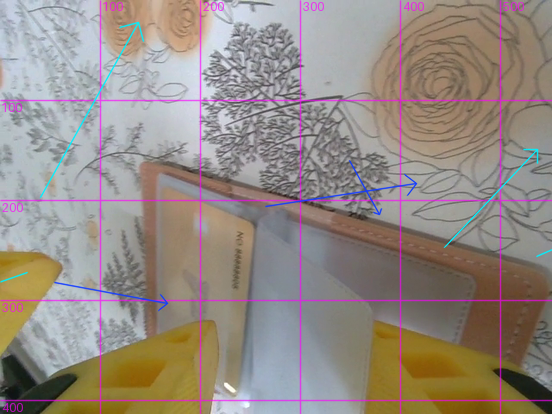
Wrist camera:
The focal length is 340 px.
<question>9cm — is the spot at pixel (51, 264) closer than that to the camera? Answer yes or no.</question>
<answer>No</answer>
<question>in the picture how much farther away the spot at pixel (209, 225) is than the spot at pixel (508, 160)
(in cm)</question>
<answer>6.0cm</answer>
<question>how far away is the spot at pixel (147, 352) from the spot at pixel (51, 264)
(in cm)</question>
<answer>10.2cm</answer>
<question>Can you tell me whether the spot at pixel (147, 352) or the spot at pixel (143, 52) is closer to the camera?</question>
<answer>The spot at pixel (147, 352)</answer>
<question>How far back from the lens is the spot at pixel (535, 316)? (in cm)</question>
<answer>8.7cm</answer>
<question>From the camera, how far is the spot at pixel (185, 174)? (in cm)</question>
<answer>15.4cm</answer>
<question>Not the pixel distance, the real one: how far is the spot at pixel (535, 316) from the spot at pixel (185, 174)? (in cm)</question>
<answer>13.5cm</answer>
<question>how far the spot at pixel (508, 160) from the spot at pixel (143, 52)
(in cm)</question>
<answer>15.2cm</answer>
